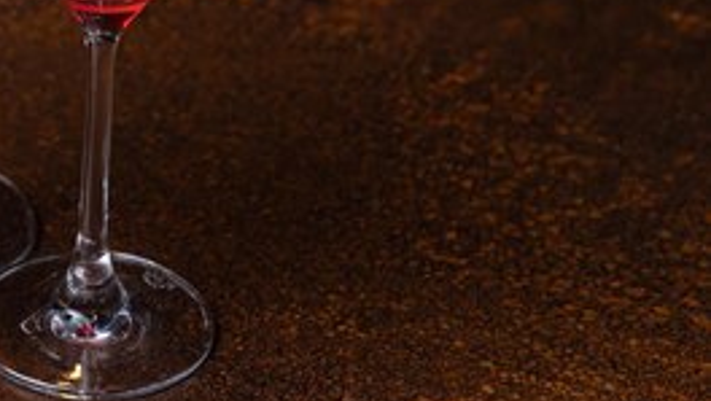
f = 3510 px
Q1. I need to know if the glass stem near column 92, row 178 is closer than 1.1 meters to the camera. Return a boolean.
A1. true

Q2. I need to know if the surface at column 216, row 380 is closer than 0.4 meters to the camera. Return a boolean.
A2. false

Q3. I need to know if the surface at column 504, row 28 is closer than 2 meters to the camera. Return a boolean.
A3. true

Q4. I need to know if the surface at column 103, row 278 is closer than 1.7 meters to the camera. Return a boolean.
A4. true

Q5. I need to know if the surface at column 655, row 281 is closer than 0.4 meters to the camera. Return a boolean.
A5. false

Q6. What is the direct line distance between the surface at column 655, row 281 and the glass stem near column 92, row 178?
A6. 146 millimeters

